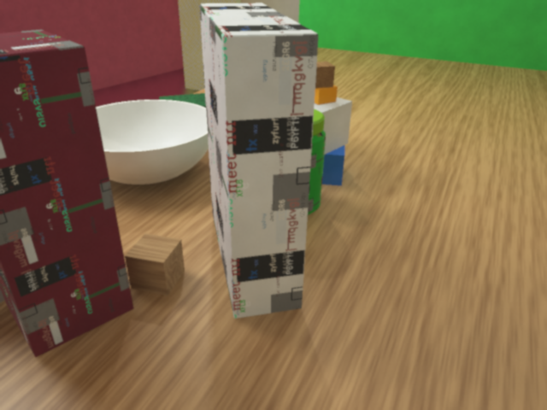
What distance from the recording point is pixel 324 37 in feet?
4.212

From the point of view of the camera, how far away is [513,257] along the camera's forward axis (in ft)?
1.394

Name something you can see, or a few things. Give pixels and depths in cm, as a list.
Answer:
- box (259, 149): 28.3 cm
- block (325, 74): 50.6 cm
- bowl (152, 133): 62.7 cm

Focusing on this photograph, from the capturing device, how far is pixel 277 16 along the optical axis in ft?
1.031

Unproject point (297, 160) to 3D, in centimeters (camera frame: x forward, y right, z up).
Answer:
(29.3, 1.6, 2.9)

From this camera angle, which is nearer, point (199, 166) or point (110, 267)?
point (110, 267)

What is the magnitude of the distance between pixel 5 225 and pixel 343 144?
1.270 feet

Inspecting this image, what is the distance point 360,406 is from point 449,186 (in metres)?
0.345

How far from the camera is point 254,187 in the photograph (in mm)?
295

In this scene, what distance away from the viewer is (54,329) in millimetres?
314

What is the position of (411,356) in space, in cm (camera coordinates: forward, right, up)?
(32.0, 9.9, -10.8)

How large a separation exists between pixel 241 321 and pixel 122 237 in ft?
0.556

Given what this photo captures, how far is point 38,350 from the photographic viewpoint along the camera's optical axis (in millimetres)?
312

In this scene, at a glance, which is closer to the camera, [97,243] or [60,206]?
[60,206]

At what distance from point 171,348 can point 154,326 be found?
27mm

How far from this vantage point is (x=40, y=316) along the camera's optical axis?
30.3cm

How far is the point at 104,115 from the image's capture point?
0.600 m

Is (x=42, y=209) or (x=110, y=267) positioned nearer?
(x=42, y=209)
